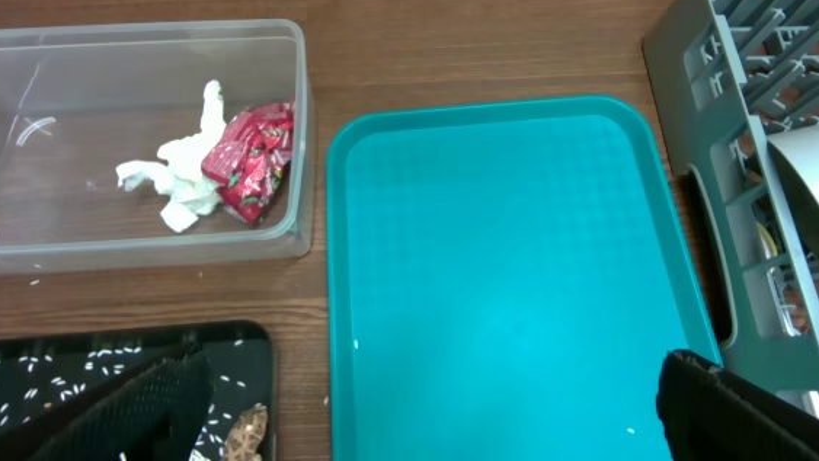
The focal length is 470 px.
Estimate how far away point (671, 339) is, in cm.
38.5
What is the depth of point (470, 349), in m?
0.381
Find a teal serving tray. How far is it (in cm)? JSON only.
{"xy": [517, 303], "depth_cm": 39.5}
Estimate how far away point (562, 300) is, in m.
0.396
